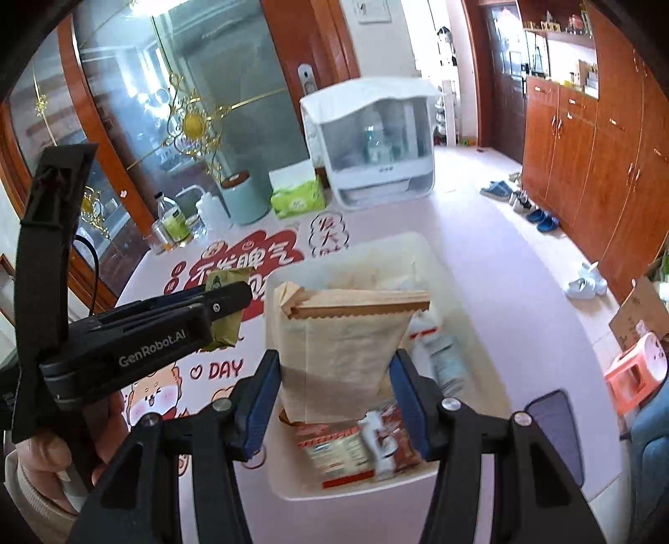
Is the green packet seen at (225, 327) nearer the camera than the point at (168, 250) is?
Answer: yep
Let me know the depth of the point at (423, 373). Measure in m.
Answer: Maybe 0.242 meters.
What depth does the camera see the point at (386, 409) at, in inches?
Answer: 9.9 inches or so.
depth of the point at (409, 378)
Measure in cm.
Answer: 9.4 centimeters or so.
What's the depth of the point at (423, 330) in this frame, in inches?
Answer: 11.7 inches, roughly.
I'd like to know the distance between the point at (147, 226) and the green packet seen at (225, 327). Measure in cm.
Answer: About 87.2 centimeters, straight-line.
